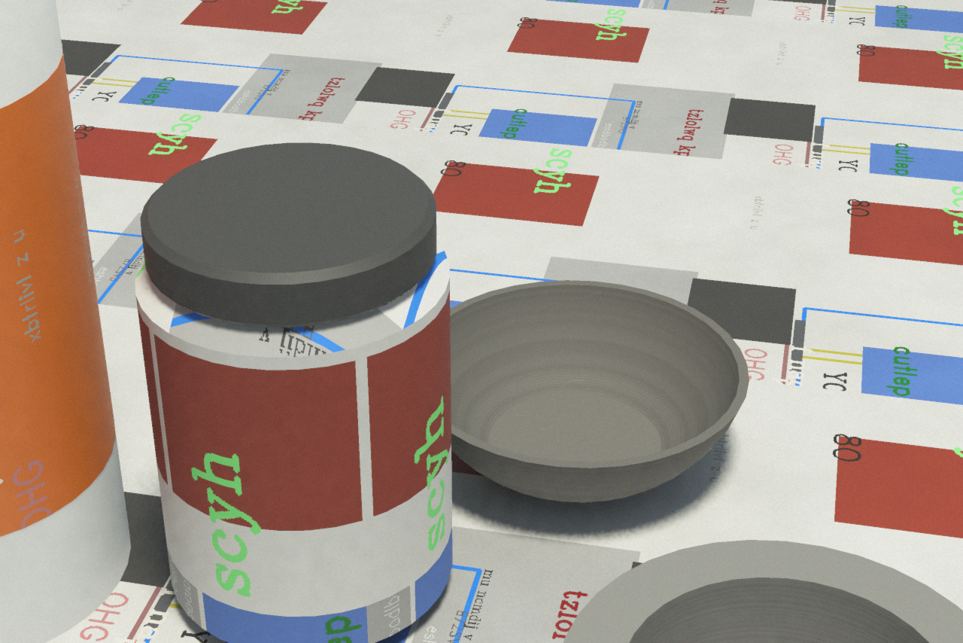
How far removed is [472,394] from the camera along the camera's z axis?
0.541 metres

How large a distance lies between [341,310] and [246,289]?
23 millimetres

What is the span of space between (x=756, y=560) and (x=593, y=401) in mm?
144

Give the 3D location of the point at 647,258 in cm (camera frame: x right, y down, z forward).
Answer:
(6.3, -2.4, 64.0)

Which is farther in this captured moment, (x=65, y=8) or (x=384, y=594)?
(x=65, y=8)

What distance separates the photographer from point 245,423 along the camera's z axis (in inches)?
16.00

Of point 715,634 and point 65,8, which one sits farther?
point 65,8

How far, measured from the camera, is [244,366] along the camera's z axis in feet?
1.304

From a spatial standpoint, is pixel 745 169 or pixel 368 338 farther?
pixel 745 169

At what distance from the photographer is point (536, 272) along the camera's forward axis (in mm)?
630

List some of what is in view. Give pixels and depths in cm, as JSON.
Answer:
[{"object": "jar", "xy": [299, 391], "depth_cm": 40.1}]

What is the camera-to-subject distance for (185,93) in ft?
2.525

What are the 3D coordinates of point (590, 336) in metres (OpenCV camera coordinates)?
(0.036, 0.005, 0.559)

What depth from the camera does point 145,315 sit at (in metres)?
0.413

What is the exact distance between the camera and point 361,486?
0.420 meters

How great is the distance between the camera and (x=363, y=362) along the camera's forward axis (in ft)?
1.319

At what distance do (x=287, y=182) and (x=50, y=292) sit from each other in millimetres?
65

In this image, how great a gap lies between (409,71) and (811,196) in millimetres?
212
